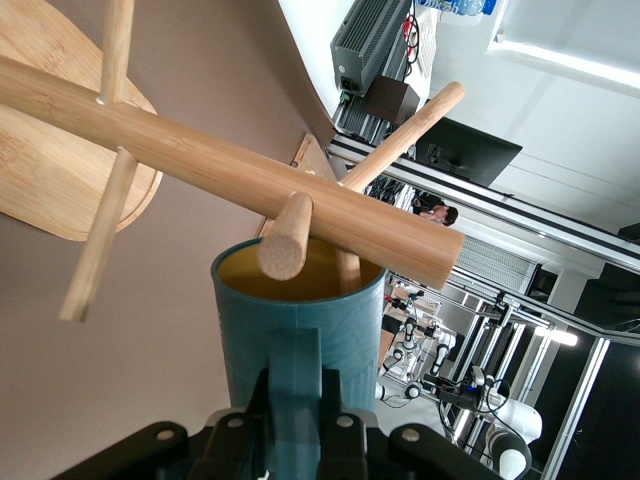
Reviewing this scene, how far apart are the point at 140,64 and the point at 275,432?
32.6 centimetres

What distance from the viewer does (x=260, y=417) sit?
0.124 meters

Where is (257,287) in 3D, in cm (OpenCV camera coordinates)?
(-3.4, 2.2, 19.9)

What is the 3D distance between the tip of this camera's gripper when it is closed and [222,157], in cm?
10.5

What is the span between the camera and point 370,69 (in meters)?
0.742

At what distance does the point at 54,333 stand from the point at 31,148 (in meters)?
0.181

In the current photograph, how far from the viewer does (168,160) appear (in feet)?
0.570

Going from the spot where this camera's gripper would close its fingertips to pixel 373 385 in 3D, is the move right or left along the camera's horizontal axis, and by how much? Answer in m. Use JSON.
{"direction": "right", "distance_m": 0.034}

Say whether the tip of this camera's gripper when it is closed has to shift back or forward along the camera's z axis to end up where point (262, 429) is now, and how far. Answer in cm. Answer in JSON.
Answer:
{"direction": "back", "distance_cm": 3.8}

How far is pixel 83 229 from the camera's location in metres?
0.336

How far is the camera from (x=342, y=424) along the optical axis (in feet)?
0.379

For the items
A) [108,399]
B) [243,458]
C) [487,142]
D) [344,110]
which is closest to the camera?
[243,458]

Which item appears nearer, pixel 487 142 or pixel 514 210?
pixel 514 210

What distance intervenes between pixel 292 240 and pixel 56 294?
325mm

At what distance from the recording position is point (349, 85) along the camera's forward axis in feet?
2.483

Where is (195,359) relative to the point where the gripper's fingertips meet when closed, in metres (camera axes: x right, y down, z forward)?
(-0.207, 0.134, 0.495)

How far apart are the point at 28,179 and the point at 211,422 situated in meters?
0.256

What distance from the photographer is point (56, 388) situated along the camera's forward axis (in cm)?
38.8

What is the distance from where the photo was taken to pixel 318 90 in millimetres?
698

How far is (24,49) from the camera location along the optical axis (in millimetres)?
240

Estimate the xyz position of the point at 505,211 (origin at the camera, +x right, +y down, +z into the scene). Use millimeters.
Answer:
(346, -62, 731)

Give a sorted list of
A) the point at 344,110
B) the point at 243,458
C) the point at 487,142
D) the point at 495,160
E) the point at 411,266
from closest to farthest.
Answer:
the point at 243,458 < the point at 411,266 < the point at 344,110 < the point at 487,142 < the point at 495,160

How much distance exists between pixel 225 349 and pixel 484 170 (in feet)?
4.414

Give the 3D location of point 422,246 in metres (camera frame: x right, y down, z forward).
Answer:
(0.037, 0.001, 0.143)

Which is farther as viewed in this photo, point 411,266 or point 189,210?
point 189,210

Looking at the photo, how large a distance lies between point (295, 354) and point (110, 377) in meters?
0.424

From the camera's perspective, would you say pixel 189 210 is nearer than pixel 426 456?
No
